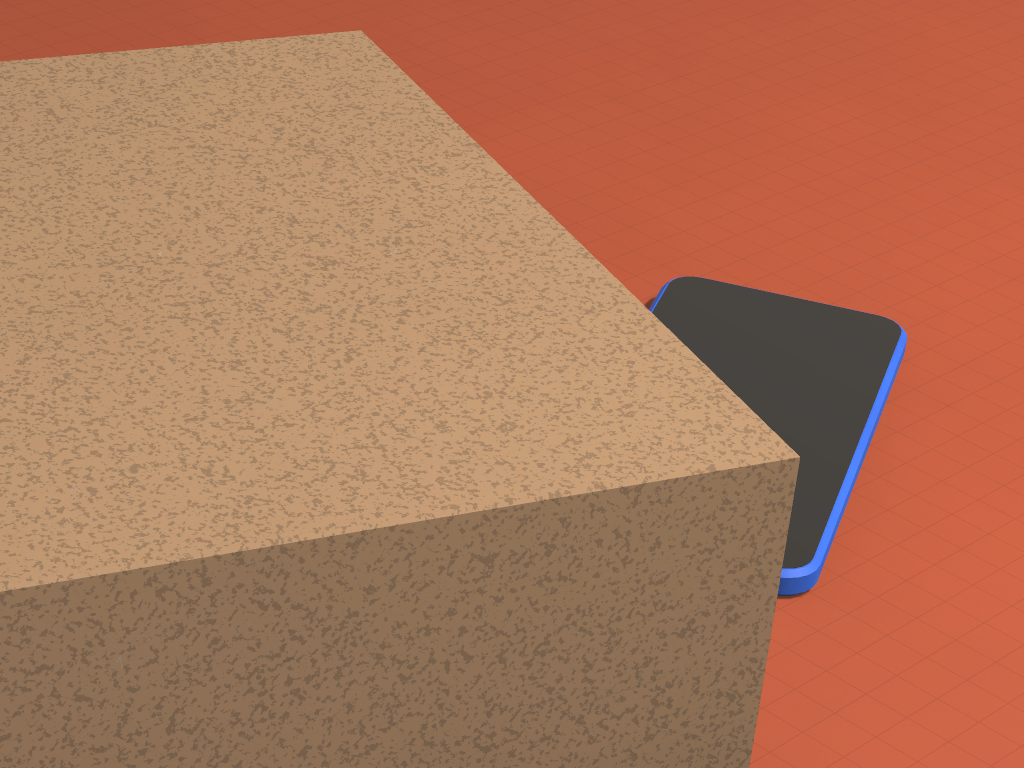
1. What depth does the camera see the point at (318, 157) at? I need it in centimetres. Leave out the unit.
66.4
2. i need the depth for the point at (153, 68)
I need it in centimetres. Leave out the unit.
70.3
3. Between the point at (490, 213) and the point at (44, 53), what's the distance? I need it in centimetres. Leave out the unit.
36.1
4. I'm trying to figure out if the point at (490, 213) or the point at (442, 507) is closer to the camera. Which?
point at (442, 507)
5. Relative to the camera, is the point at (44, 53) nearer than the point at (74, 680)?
no
